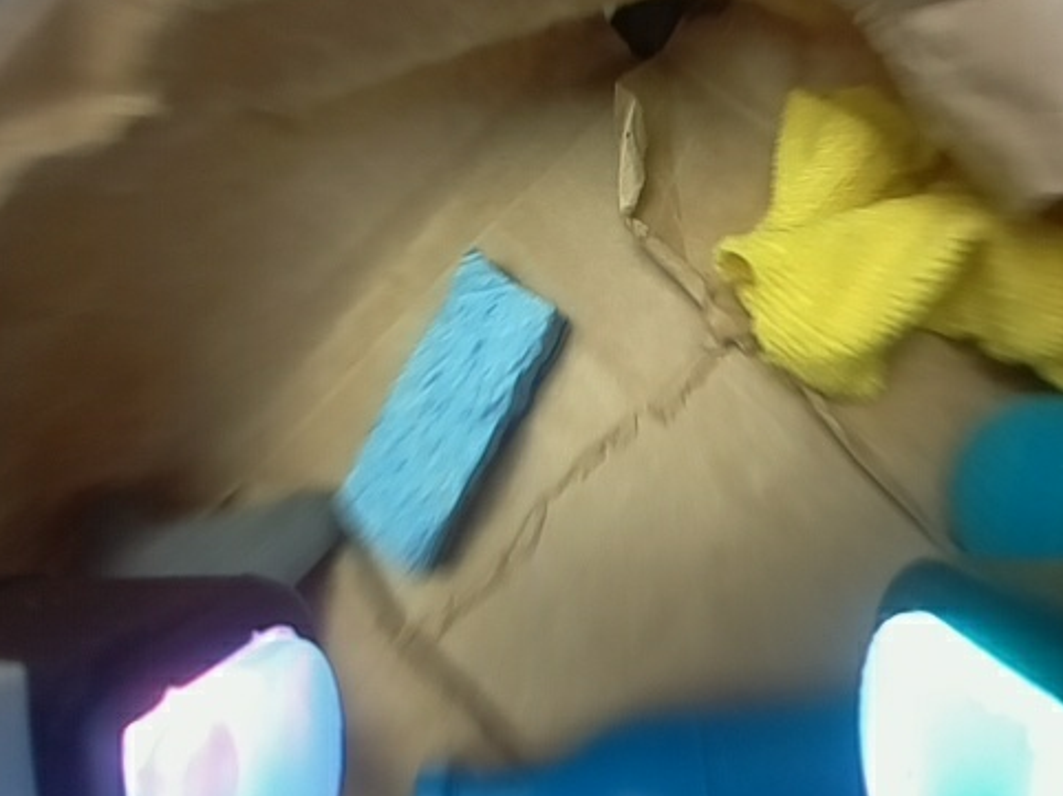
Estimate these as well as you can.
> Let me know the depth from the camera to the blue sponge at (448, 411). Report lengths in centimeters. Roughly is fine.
16 cm
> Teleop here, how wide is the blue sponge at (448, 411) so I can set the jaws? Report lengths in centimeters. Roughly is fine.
3 cm
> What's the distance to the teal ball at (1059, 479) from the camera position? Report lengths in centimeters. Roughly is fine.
13 cm
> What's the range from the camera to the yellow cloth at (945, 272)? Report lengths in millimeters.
137 mm
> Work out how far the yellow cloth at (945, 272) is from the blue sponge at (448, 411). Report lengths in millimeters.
106 mm
